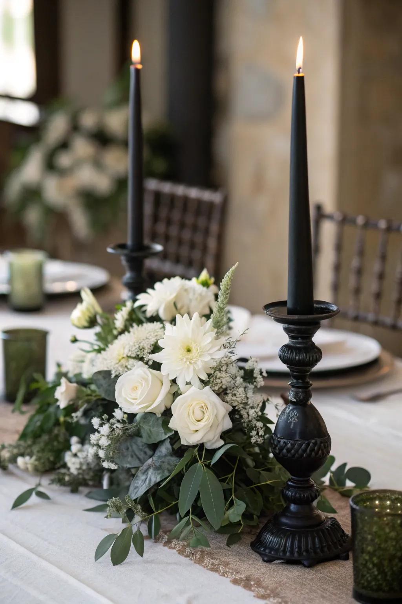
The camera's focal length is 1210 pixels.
The estimated depth of the white dinner plate near (324, 337) from the camera is 173.3 cm.
To grasp the black taper candle near (299, 210), the gripper must open about 1.8 cm.
The distance separating the ornate black candlestick holder near (300, 452) and the white dinner plate near (324, 337) is roughly 59.5 cm.
In camera coordinates, the black taper candle near (299, 210) has a depth of 112.2 cm.
The estimate for the length of the ornate black candlestick holder near (300, 452) is 23.8 cm.
Tip to tip, the black taper candle near (299, 210) measures about 25.2 cm.
